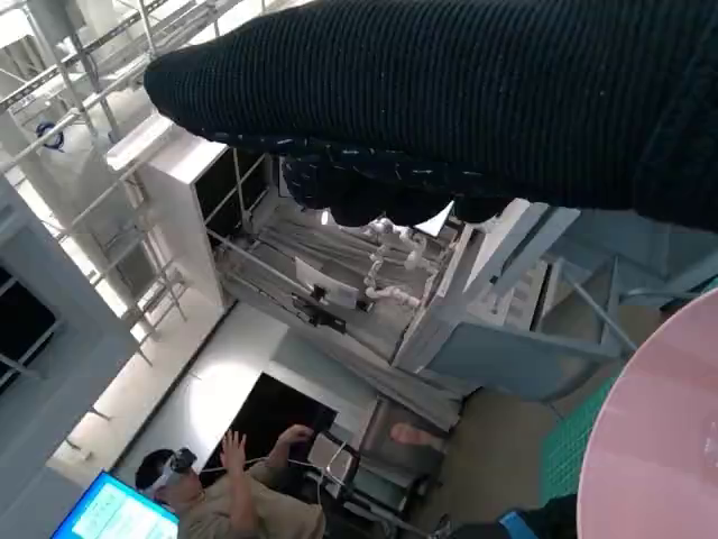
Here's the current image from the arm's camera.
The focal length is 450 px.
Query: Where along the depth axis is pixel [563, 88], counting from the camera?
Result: 6.4cm
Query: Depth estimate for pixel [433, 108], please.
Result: 7.2cm
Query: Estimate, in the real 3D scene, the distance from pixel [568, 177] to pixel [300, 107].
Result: 4.6cm
